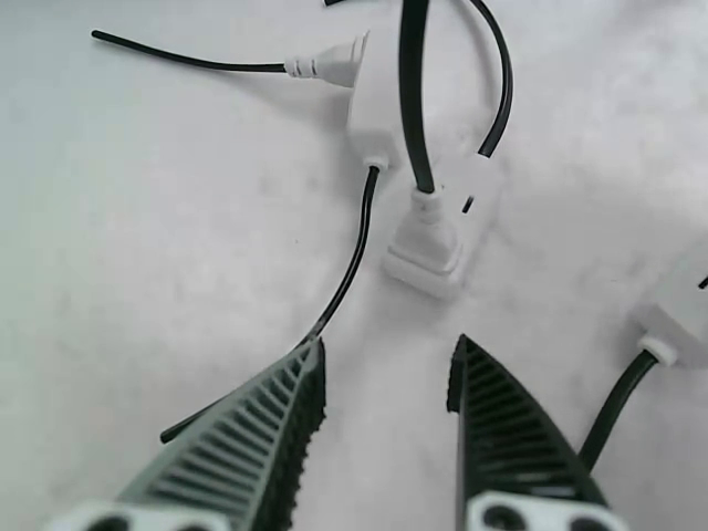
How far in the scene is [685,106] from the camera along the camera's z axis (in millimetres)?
200

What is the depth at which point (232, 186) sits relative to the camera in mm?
231

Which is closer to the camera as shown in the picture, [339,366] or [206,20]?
[339,366]

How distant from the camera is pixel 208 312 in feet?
0.693

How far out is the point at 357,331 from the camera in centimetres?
19.7

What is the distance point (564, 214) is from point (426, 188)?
82mm

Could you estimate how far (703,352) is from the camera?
0.159 metres

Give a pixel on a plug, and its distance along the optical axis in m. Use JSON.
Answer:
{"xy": [332, 68], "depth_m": 0.218}

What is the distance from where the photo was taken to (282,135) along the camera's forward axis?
235 mm

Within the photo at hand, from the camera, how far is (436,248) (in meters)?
0.170

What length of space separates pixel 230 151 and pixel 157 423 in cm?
12.5

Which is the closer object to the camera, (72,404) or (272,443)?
(272,443)

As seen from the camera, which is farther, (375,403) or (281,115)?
(281,115)

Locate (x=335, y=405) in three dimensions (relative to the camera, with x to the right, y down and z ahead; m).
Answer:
(-0.007, 0.053, 0.189)

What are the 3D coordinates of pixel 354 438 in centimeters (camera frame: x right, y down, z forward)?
(0.0, 6.4, 18.4)

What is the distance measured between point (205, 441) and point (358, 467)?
0.102 m

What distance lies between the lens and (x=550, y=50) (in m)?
0.221

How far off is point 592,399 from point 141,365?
169 millimetres
